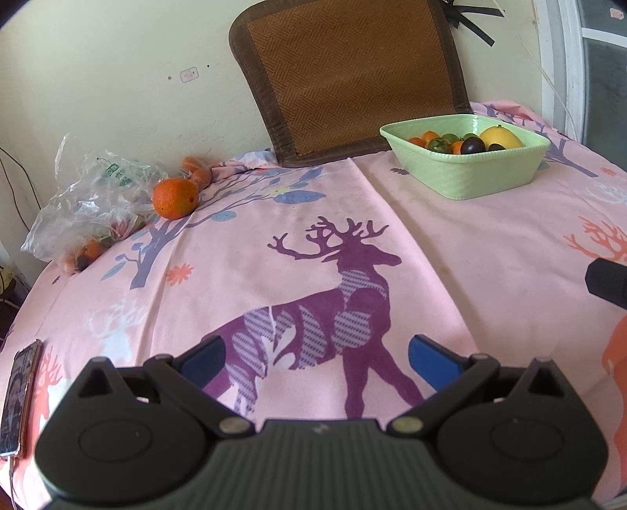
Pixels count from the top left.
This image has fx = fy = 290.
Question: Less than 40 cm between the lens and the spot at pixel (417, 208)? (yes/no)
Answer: yes

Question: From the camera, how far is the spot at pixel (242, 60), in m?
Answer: 0.40 m

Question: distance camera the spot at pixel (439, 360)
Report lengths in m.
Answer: 0.11 m

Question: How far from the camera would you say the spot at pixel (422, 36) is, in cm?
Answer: 37 cm

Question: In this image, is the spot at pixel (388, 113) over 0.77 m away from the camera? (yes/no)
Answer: no

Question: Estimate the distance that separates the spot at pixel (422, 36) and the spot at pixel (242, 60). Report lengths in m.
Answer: 0.32 m

